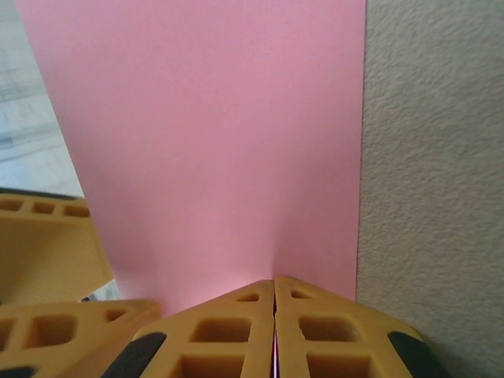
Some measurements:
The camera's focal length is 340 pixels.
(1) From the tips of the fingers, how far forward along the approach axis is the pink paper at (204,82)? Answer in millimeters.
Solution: 5 mm
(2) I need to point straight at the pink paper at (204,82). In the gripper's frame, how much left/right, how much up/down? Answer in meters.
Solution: 0.016 m to the left, then 0.056 m up
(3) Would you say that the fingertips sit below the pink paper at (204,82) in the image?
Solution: yes
